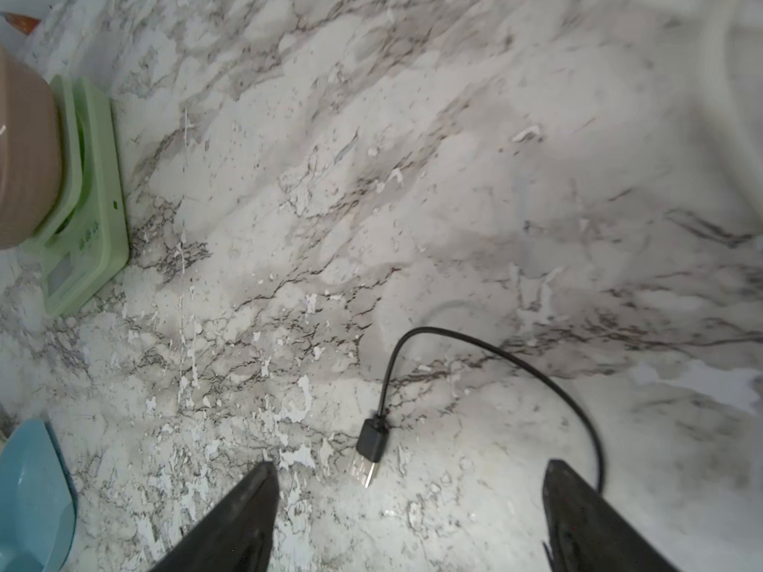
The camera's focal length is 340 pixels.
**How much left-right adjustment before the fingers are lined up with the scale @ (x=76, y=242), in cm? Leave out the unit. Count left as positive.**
28.4

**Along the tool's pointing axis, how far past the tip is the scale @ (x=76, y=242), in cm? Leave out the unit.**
21.4

